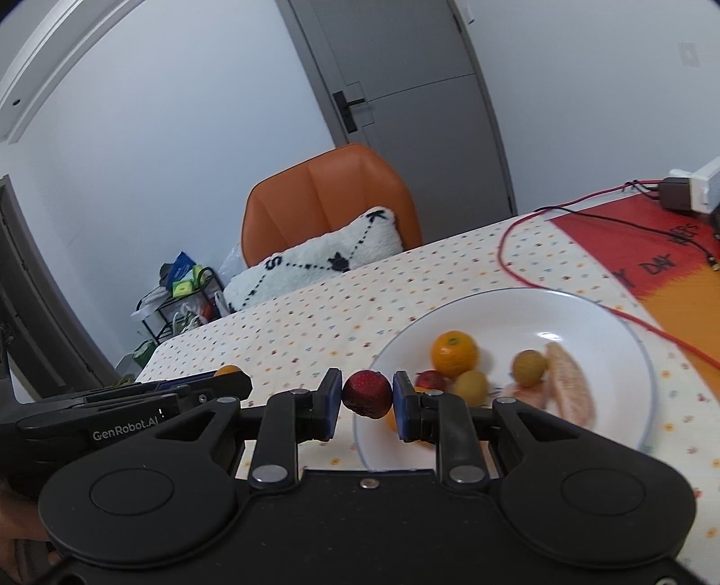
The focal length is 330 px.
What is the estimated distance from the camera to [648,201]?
0.369 meters

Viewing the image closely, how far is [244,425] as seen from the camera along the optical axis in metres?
0.085

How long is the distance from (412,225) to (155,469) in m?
0.833

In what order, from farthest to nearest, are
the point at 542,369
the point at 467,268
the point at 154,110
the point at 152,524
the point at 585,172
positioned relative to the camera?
the point at 154,110 → the point at 585,172 → the point at 467,268 → the point at 542,369 → the point at 152,524

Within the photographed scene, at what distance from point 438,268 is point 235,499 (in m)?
0.409

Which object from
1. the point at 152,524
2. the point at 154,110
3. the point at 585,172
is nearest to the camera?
the point at 152,524

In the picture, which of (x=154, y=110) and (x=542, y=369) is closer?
(x=542, y=369)

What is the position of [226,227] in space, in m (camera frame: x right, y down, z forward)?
(-0.851, -0.419, 1.846)

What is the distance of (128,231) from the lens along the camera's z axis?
5.926 ft

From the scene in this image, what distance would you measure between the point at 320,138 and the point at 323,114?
0.133 meters

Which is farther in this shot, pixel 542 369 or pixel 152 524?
pixel 542 369

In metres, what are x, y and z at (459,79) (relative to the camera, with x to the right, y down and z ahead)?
(0.474, -1.149, 1.461)

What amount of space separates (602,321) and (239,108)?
1.888 meters

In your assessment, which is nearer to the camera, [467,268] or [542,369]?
[542,369]

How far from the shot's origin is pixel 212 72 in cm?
138.8

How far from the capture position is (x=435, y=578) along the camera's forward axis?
0.033m

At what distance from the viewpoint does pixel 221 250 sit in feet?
6.288

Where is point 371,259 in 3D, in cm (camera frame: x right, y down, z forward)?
(0.4, -9.0, 80.4)

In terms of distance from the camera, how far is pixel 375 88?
58.60 inches

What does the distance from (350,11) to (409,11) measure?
303 mm

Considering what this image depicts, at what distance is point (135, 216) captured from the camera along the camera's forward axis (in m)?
1.762

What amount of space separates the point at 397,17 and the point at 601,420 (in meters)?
1.887

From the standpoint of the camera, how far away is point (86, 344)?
2.017 m
